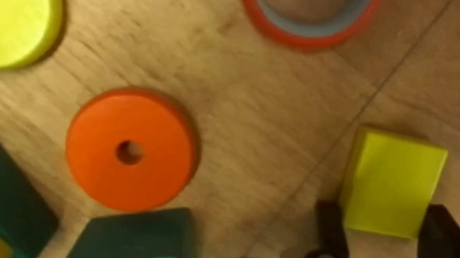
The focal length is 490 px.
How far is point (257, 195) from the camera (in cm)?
16.6
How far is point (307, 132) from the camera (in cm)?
16.1
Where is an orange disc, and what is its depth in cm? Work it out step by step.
Location: (131, 135)
Opposite edges: (66, 149), (195, 149)
Size in pixels = 195 − 66 = 129 px
Real size ≈ 3.6 cm
Distance = focal length × real size / size in pixels = 490 × 3.6 / 129 = 13.7 cm
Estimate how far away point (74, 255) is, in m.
0.136
